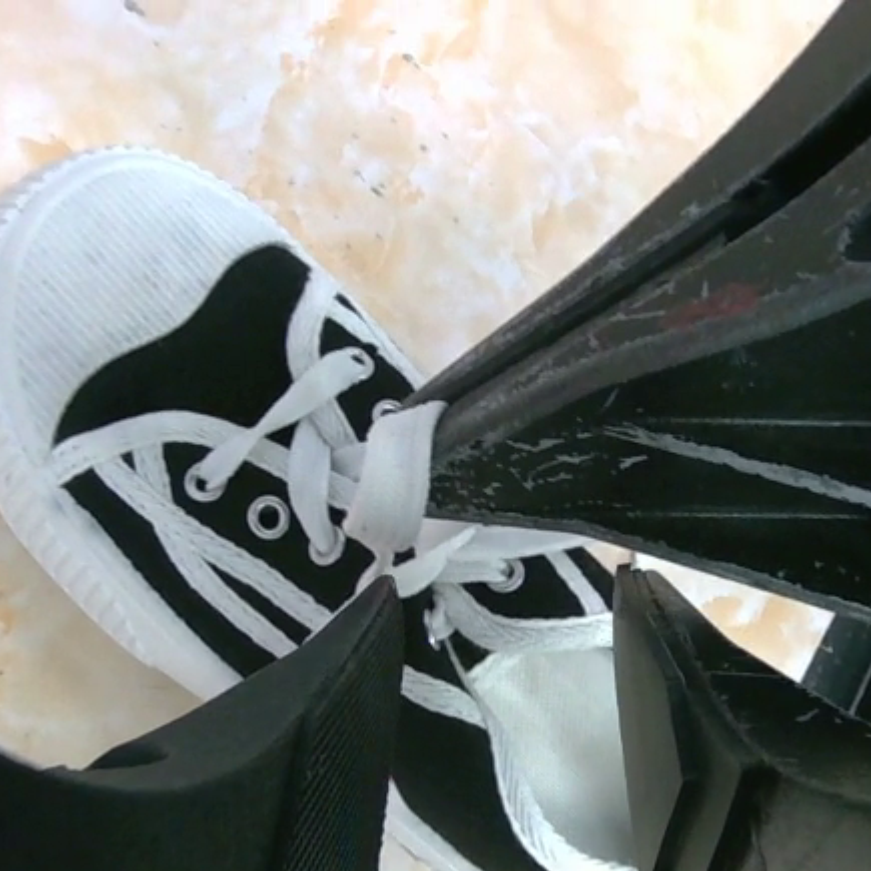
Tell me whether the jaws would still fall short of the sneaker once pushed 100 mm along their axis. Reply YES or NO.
NO.

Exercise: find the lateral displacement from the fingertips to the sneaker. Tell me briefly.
About 75 mm left, I think.

